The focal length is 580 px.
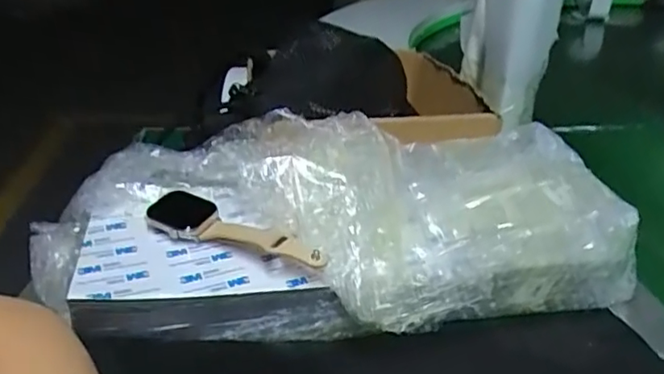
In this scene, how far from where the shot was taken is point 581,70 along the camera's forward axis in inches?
59.06

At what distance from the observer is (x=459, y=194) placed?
15.91 inches

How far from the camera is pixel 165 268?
34.6cm

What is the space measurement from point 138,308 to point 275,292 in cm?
7.7

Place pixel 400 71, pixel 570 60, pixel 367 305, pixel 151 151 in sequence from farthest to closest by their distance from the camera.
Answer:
pixel 570 60 > pixel 400 71 > pixel 151 151 > pixel 367 305

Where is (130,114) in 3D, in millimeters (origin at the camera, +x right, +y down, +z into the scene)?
(-322, -117, 921)

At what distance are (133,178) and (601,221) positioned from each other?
310 mm

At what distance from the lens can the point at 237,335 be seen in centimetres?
34.0

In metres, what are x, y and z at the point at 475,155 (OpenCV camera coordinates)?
(0.109, -0.024, 0.435)

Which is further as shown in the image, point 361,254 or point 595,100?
point 595,100

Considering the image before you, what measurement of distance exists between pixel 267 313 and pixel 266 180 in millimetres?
93

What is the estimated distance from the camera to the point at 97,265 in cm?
33.9

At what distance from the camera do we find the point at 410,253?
35.9cm

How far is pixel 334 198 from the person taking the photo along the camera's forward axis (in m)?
0.38

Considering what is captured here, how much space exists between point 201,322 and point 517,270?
0.632 feet

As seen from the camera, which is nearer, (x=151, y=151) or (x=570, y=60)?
(x=151, y=151)

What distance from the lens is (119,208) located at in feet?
1.27

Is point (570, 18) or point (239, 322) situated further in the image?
point (570, 18)

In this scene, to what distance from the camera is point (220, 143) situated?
1.358 ft

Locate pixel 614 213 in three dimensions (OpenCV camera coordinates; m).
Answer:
(0.175, 0.016, 0.357)

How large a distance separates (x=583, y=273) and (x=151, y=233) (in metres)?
0.28

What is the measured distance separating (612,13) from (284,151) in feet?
4.53

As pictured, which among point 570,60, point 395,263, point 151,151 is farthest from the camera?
point 570,60
